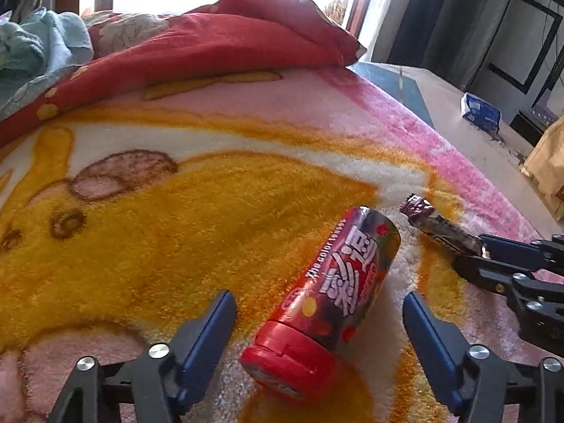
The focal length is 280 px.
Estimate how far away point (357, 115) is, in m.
0.265
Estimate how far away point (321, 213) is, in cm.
16.5
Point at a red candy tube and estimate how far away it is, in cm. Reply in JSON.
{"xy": [291, 358], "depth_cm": 8.4}
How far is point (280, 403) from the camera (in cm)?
9.4
